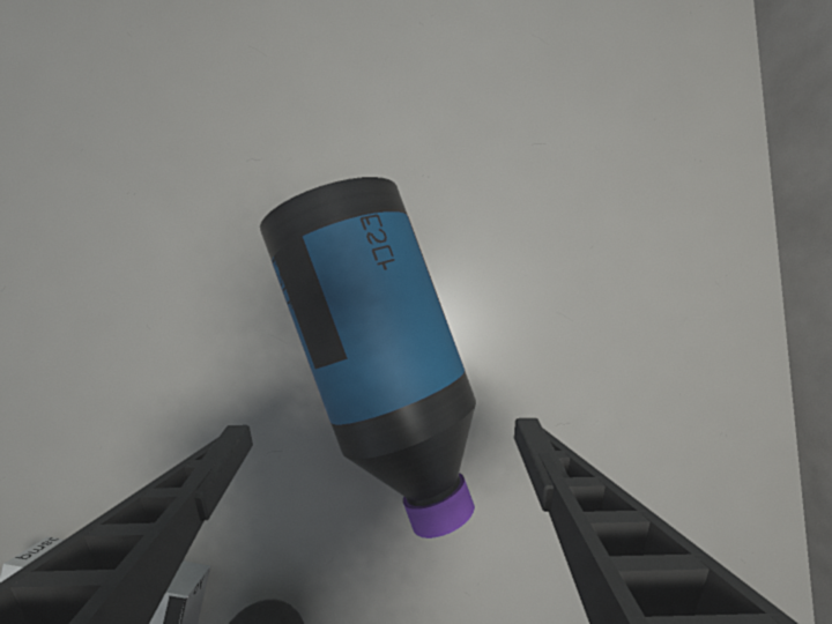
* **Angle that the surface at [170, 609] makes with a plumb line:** 90 deg
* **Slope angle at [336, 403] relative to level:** 46 deg
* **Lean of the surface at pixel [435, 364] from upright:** 54 deg
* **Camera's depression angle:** 87 deg
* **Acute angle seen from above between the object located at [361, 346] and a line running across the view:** 70 deg
